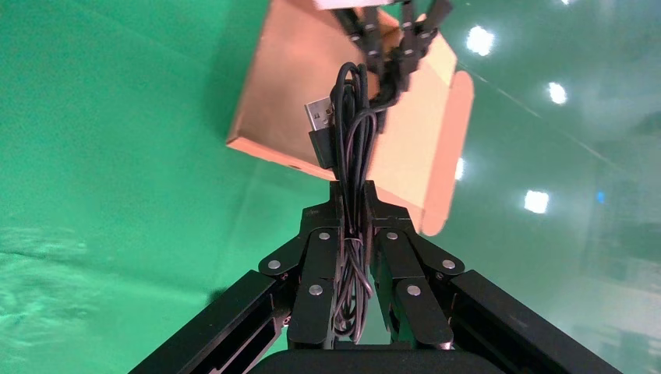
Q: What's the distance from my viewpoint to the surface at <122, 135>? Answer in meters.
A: 0.356 meters
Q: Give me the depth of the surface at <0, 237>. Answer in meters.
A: 0.312 meters
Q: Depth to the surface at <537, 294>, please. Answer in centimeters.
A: 74.5 centimeters
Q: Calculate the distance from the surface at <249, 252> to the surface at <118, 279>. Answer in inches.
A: 5.6 inches
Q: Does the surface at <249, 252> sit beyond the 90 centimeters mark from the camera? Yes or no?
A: no
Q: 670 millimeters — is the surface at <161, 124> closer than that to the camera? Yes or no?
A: yes
